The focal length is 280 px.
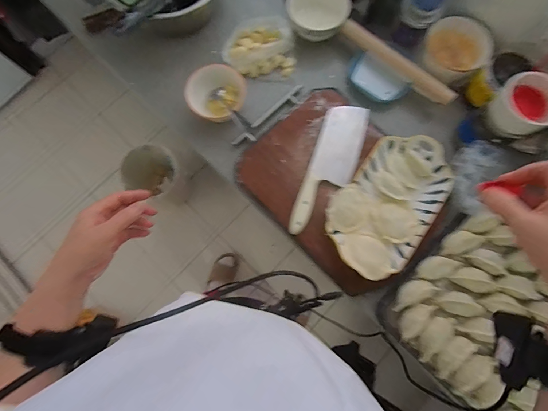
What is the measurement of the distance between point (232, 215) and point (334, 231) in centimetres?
87.0

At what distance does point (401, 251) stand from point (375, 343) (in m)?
0.87

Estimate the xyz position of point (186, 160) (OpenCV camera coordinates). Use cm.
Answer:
(-38.3, -19.4, 123.2)

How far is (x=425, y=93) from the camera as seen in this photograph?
60.2 cm

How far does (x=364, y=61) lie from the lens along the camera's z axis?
619 mm

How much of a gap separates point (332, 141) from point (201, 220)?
895mm

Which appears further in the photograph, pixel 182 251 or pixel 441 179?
pixel 182 251

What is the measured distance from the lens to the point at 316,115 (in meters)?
0.60

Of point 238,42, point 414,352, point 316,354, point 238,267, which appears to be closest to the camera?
point 316,354

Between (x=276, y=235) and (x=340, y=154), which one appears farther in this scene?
(x=276, y=235)

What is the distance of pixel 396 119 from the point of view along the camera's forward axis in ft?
2.14

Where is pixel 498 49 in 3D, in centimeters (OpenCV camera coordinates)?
(45.9, -31.8, 57.7)

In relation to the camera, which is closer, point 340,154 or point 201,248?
point 340,154

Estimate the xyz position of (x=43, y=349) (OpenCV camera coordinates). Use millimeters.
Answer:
(-253, 158, 310)

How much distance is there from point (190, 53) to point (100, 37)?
23.5 centimetres

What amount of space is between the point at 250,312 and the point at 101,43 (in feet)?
2.59

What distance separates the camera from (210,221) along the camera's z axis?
4.374 feet

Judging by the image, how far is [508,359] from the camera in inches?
11.27

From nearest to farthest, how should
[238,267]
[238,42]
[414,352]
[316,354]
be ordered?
1. [316,354]
2. [414,352]
3. [238,42]
4. [238,267]

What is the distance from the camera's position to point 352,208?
1.773 ft

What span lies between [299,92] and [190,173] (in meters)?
0.78

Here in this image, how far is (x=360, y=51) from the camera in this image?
618 mm

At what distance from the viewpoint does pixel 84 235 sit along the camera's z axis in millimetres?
332
